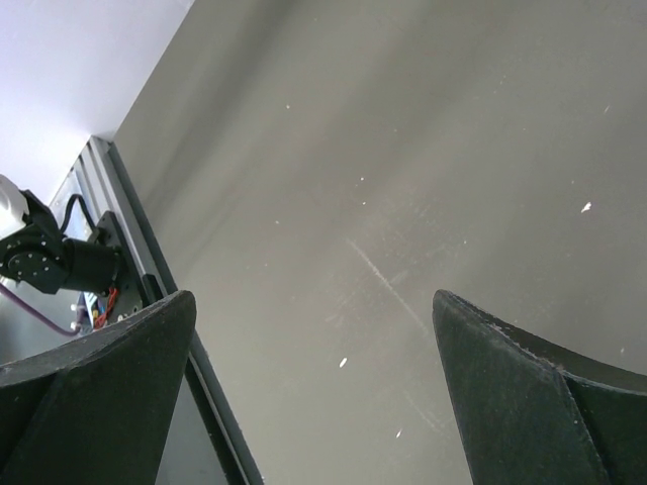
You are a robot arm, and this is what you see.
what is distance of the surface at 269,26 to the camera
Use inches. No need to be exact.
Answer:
17
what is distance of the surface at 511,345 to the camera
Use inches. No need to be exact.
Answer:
4
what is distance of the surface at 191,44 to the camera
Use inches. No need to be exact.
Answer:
21
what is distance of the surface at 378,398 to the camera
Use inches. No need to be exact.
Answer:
11
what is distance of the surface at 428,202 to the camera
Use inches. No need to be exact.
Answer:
11
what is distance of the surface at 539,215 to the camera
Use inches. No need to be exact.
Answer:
9
